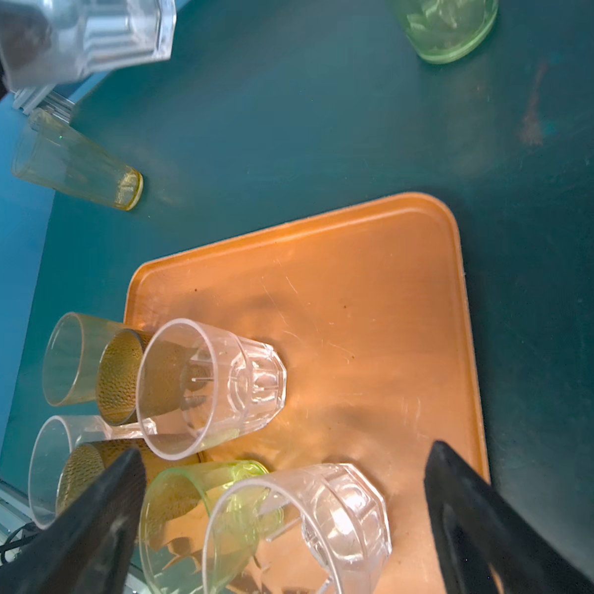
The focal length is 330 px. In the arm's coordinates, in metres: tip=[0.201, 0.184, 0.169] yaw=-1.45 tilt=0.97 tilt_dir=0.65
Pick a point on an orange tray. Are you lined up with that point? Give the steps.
Orange tray: at (341, 285)
Spot straight below the gripper: (417, 422)
Error right in the image ≈ -0.046 m
Error up in the image ≈ 0.093 m
Image right, in the arm's axes = (cos(yaw), sin(yaw)) = (cos(-1.45), sin(-1.45)) = (0.121, -0.993)
Image up, in the arm's axes = (-sin(yaw), cos(yaw)) = (0.993, 0.121)
Move = error right × image right + error up × image up = -0.046 × (0.121, -0.993) + 0.093 × (0.993, 0.121) = (0.087, 0.057) m
New position = tip + move = (0.201, 0.184) + (0.087, 0.057) = (0.288, 0.241) m
Distance to move = √(0.087² + 0.057²) = 0.104 m
Lined up (within 0.02 m)? 0.104 ≥ 0.02, so no
